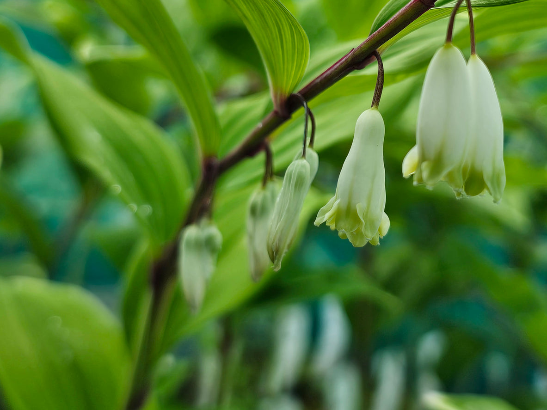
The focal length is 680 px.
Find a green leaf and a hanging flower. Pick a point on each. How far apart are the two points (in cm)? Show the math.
Green leaf: pixel (137, 20), depth ≈ 11.8 cm
Hanging flower: pixel (441, 122), depth ≈ 8.7 cm
Offset in the image plane ≈ 5.1 cm
Depth offset = 11.8 - 8.7 = 3.1 cm
Total distance = sqrt(offset in the image plane^2 + depth offset^2) = sqrt(5.1^2 + 3.1^2) = 6.0 cm
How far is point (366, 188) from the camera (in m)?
0.10
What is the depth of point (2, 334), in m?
0.16
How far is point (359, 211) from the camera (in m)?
0.09
